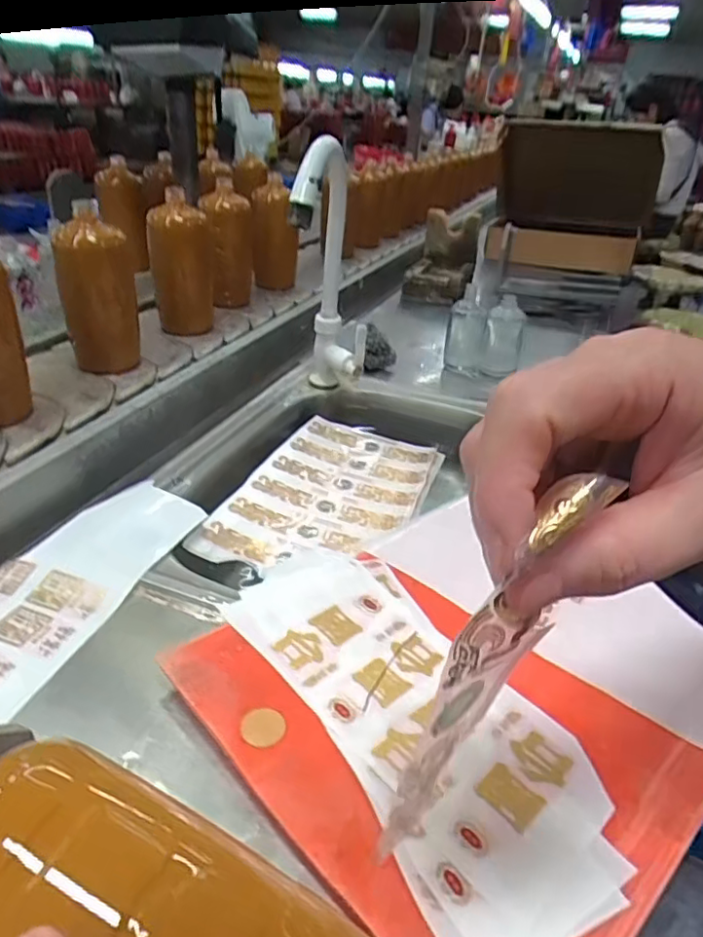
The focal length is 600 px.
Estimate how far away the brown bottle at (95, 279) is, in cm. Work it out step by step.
Opposite edges: (85, 205), (109, 375)
True span ≈ 20.5 cm
Span in the image = √((109 - 85)² + (375 - 205)²) = 172 px
Depth = focal length · true span / span in the image = 600 · 20.5 / 172 = 71.5 cm
